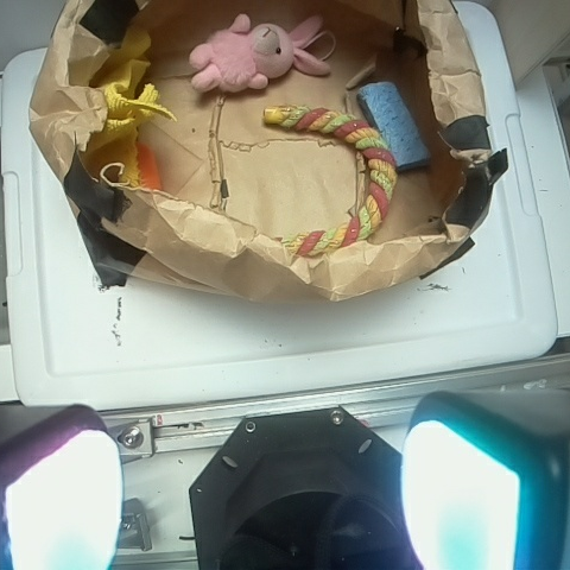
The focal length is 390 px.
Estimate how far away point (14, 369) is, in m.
0.291
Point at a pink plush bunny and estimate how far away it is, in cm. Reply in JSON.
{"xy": [240, 58], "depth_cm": 28.3}
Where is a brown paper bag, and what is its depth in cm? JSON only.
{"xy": [283, 204], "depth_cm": 30.0}
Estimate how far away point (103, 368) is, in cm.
29.1
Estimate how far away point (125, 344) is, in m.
0.292
